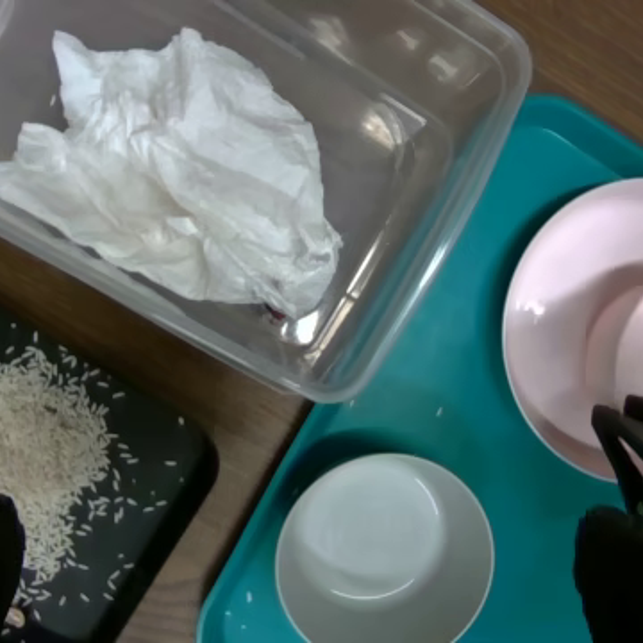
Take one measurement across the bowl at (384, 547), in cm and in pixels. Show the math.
Physical span ≈ 12.2 cm
Edges: (277, 548), (492, 548)
Apparent span = 492 - 277 = 215 px
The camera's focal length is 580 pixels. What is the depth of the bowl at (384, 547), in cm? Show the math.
Distance from the camera = focal length * physical span / apparent span = 580 * 12.2 / 215 = 32.9 cm
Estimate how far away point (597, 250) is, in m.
0.364
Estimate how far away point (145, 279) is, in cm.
29.7
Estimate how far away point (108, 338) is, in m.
0.341
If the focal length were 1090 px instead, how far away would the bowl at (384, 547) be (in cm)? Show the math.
Distance from the camera = focal length * physical span / apparent span = 1090 * 12.2 / 215 = 61.9 cm
